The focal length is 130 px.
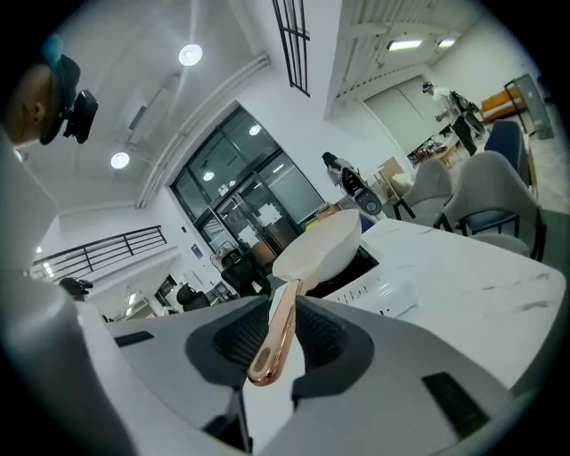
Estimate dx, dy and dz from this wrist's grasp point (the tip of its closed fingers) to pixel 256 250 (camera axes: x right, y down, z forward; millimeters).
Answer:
(-691, 511, 3578)

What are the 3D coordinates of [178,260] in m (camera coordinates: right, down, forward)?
(-3.580, 1.039, 3.937)

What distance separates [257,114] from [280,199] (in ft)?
7.363

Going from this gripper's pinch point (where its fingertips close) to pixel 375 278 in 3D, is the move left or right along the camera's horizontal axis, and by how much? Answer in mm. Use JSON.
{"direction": "right", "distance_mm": 213}

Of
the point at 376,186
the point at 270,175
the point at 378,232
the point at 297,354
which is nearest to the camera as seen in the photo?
the point at 297,354

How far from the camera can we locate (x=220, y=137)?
326.9 centimetres

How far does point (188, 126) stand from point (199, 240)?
10.769 feet

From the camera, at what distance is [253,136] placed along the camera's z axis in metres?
3.110

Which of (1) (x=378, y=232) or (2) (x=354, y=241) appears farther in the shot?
(1) (x=378, y=232)

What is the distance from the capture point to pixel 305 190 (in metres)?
3.148

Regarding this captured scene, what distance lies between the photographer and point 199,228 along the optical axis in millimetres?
3905

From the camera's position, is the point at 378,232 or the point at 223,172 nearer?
the point at 378,232

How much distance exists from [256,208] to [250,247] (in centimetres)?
108.4

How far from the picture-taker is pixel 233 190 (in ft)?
11.276

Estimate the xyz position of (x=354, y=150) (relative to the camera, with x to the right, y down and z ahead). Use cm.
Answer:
(159.1, -173.9, 247.5)

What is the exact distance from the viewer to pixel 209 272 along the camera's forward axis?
3.765m

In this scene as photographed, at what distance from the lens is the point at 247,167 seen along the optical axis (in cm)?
321.5

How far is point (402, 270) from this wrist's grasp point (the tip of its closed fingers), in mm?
300

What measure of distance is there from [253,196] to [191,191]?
226.6 cm

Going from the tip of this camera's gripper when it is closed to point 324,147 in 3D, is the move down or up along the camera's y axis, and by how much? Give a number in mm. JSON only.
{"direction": "up", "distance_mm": 1876}

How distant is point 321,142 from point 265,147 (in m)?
1.388

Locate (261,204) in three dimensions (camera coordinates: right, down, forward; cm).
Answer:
(-53.4, -67.7, 342.0)

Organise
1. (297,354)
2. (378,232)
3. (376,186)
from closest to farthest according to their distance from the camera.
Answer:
(297,354) < (378,232) < (376,186)

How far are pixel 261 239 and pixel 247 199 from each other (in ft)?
3.742

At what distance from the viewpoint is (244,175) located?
326.4 cm

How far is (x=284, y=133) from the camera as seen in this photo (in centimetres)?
269.5

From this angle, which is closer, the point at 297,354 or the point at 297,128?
the point at 297,354
